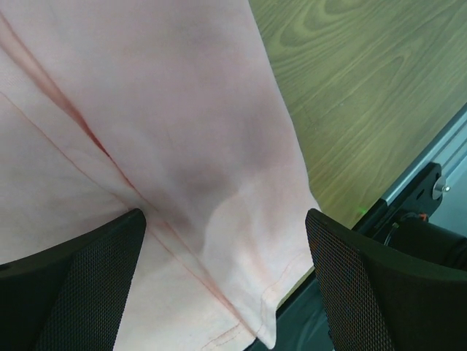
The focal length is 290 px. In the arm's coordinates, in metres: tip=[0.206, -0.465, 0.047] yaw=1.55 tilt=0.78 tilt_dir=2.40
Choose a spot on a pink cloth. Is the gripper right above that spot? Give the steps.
Pink cloth: pixel (143, 104)
Where the gripper would land: (200, 199)
Offset right in the image ≈ -0.028 m
Offset up in the image ≈ 0.056 m
Image right, in the arm's axes = (cos(yaw), sin(yaw)) = (cos(1.55), sin(1.55)) = (0.021, 1.000)
Image up, in the arm's axes = (-sin(yaw), cos(yaw)) = (-1.000, 0.021)
Move = offset right × image right + offset up × image up = -0.028 × (0.021, 1.000) + 0.056 × (-1.000, 0.021) = (-0.057, -0.027) m
Goal = tip + move = (0.206, -0.465) + (-0.057, -0.027) = (0.149, -0.492) m
Length of the move = √((-0.057)² + (-0.027)²) = 0.063 m
Lined up (within 0.02 m)? 0.063 ≥ 0.02, so no
